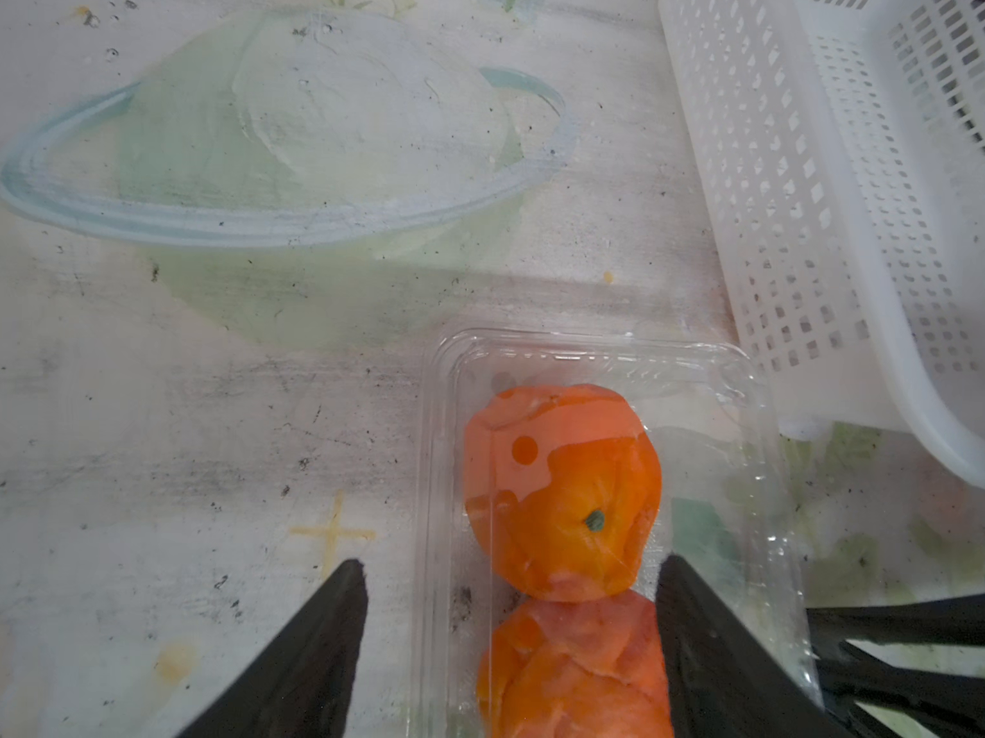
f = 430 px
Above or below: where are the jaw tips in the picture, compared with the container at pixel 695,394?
The jaw tips appear below the container at pixel 695,394 in the picture.
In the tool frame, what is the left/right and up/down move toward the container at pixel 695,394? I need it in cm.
It's 9.4cm to the right and 3.9cm down in the gripper's frame.
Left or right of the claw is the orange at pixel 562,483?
My answer: right.
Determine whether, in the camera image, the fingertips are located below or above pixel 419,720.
In the camera image, the fingertips are above pixel 419,720.
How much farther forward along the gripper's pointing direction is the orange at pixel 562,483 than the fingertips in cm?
Approximately 4.7cm.
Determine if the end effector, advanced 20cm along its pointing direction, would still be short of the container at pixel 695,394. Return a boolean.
False
